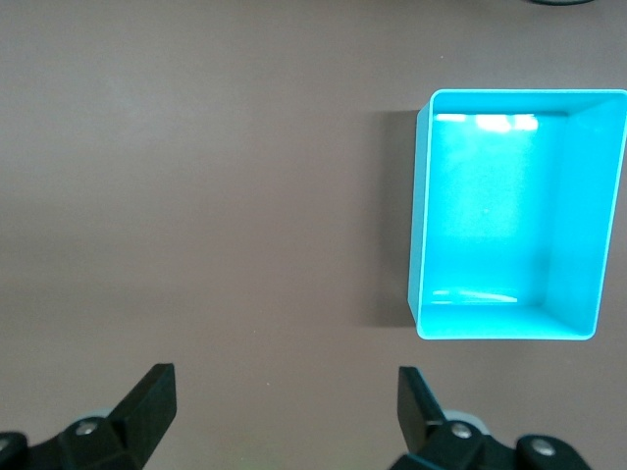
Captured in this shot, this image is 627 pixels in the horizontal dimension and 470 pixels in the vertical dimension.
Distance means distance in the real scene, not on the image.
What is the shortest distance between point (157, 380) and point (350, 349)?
1.702 feet

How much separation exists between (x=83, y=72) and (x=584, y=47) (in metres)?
0.72

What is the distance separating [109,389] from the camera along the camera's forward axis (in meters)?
0.64

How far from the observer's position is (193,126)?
0.56 m

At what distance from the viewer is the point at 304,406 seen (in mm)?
641

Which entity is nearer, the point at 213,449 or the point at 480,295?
the point at 480,295

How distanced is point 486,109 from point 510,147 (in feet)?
0.23

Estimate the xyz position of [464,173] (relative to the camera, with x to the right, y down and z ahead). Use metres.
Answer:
(0.226, -0.092, 0.565)

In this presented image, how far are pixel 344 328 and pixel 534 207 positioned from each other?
1.135 ft

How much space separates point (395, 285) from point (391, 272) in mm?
23

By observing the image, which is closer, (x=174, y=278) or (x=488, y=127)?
(x=488, y=127)

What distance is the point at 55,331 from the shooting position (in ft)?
2.04

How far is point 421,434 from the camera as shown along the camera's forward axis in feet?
0.38

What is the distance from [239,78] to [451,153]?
0.33 meters

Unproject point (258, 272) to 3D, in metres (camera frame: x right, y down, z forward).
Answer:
(-0.086, 0.059, 0.599)

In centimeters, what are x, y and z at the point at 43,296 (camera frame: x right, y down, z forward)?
(-43.8, 10.0, 61.3)

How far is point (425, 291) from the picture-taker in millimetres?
601

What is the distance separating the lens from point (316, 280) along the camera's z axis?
600mm

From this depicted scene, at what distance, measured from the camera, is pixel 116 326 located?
0.62 m

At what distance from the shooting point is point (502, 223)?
0.58 m
